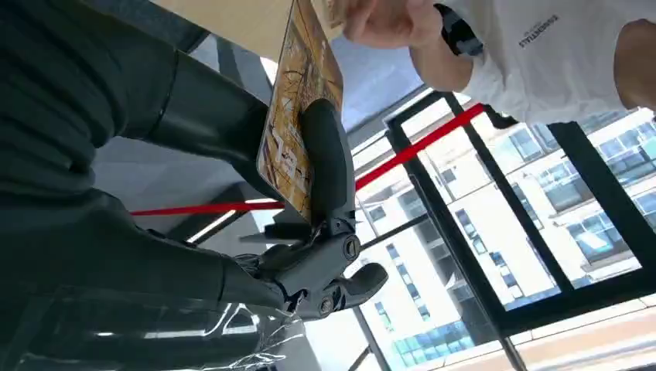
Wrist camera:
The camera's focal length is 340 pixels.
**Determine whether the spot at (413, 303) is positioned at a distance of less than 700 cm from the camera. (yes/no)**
yes

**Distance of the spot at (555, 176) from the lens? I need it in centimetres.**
325.4 cm

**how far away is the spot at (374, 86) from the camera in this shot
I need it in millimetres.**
3171 mm

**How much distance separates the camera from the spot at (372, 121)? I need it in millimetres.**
3964 mm

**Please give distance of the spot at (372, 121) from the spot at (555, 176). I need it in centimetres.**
196.9 cm

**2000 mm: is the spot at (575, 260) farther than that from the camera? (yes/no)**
yes

